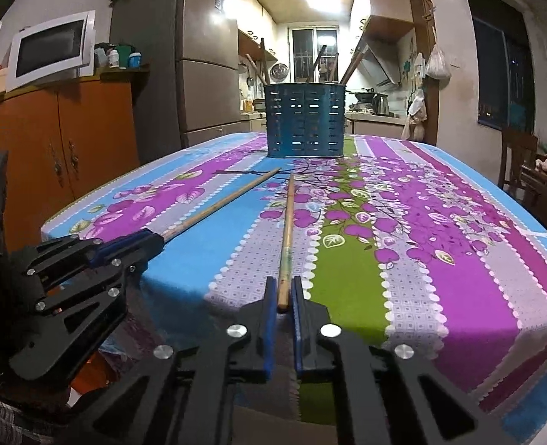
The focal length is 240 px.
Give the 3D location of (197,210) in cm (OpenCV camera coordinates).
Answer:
(-8.2, -1.3, 24.8)

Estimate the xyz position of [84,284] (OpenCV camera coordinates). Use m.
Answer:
(-0.110, 0.035, 0.101)

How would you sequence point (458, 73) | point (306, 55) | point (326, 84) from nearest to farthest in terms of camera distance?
point (326, 84) → point (458, 73) → point (306, 55)

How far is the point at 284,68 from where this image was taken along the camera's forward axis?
3.12 m

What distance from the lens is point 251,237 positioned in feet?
0.63

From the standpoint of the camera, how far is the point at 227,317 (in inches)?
5.05

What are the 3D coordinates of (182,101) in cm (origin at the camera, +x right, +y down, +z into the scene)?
(-41.3, -54.2, 91.1)

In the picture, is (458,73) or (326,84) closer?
(326,84)

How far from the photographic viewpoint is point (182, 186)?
1.079ft

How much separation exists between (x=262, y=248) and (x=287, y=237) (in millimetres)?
21

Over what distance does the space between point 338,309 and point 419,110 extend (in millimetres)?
1723

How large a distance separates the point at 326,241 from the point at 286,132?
0.981ft

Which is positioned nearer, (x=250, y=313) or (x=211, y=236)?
(x=250, y=313)

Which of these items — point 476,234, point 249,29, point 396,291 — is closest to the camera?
point 396,291

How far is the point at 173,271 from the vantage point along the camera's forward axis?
0.511ft

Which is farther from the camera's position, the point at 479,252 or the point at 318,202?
the point at 318,202

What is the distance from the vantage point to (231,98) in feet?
4.18

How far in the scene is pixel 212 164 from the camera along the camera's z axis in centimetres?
43.3

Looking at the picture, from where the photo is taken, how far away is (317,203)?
245 mm

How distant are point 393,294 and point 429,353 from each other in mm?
43

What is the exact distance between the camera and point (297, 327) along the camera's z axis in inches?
3.32

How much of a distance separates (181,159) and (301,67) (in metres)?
3.57

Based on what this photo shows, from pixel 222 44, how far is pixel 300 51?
2.70m
